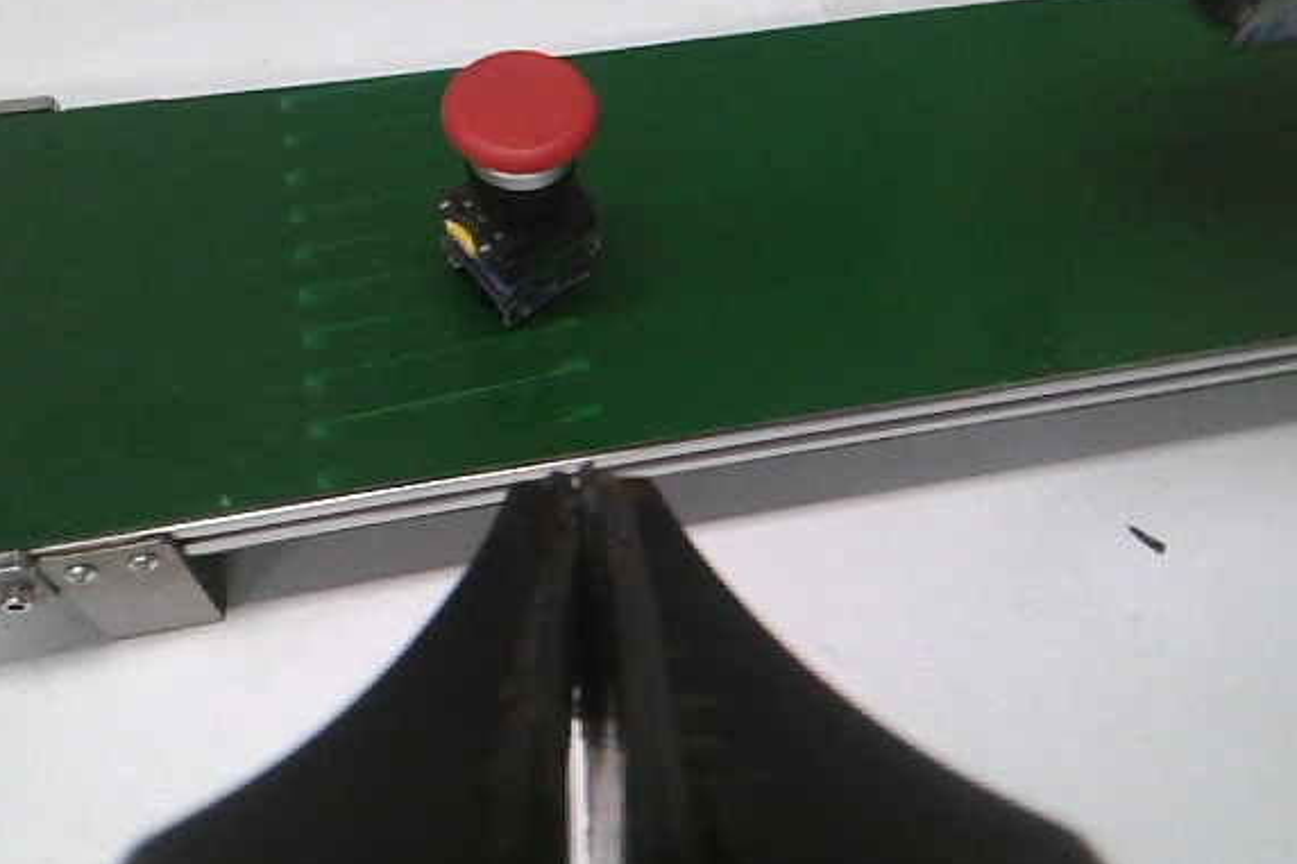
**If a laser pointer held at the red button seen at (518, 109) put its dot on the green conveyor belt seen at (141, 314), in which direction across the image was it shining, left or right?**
Left.

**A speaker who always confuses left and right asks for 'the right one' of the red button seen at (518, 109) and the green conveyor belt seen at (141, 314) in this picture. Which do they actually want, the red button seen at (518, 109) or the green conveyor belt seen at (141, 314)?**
The green conveyor belt.

